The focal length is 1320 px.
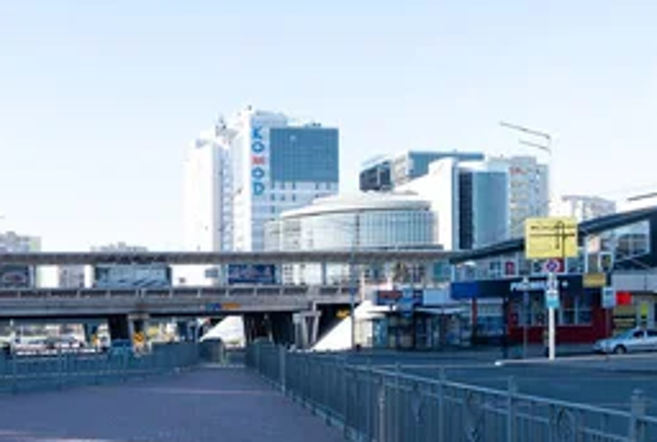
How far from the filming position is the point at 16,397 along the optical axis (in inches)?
1380

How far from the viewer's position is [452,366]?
52447mm

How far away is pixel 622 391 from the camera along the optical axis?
30988 mm

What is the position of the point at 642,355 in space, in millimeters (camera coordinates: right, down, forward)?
(14746, 6288, 63127)

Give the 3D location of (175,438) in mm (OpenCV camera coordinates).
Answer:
(-2358, 3328, 20422)

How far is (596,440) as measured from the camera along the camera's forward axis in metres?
8.13

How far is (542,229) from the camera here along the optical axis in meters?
55.2

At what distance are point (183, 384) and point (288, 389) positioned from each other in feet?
35.5

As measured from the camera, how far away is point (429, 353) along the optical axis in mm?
75151

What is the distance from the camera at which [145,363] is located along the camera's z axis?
5095cm

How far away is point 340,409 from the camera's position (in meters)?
21.2

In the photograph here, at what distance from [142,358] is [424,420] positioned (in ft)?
127

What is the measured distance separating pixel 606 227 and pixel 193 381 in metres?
35.3

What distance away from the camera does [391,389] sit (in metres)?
15.3

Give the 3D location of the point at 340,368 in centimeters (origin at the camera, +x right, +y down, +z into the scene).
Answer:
(17, 227, 2056)

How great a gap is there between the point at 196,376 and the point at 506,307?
3010 cm
